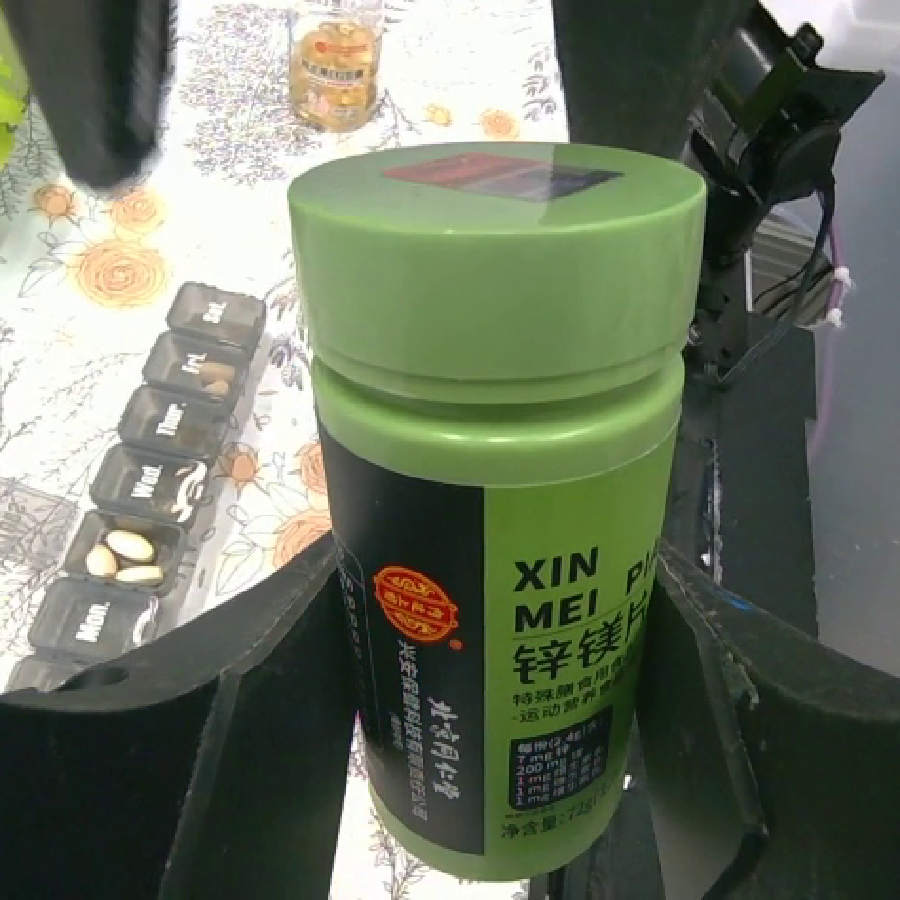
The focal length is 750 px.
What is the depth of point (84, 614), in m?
0.268
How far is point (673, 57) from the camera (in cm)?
12.1
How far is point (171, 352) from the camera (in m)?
0.323
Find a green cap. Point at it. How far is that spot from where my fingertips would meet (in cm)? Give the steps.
Where the fingertips would meet: at (498, 541), depth ≈ 14.9 cm
Green cap: at (471, 272), depth ≈ 7.0 cm
Forward = object depth - fingertip depth = 7.0 - 14.9 = -7.9 cm
Right of the fingertips ≈ -0.2 cm
Down from the fingertips ≈ -3.5 cm
Straight-line distance = sqrt(forward^2 + right^2 + down^2) = sqrt((-7.9)^2 + (-0.2)^2 + (-3.5)^2) = 8.6 cm
